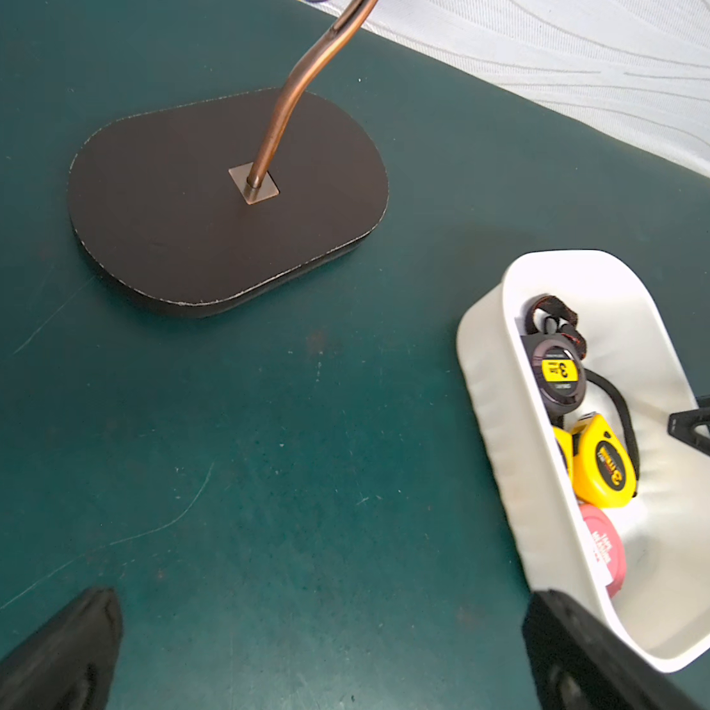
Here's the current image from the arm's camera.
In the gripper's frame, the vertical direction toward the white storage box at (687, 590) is down.
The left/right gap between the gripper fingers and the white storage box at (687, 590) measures 9.7 in right.
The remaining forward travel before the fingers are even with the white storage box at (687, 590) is 5.4 in.
